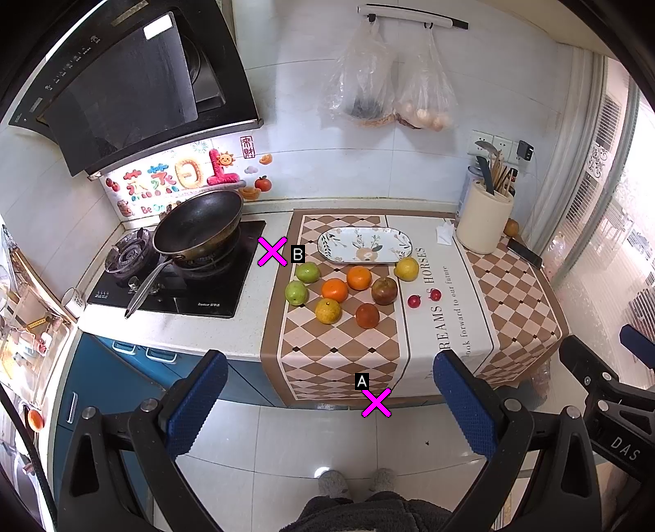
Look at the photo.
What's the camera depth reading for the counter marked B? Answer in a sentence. In this image, the depth of the counter marked B is roughly 0.754 m.
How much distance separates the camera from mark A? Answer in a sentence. Mark A is at a depth of 0.732 m.
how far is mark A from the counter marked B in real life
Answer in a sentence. Between the counter marked B and mark A, the distance is 0.584 m.
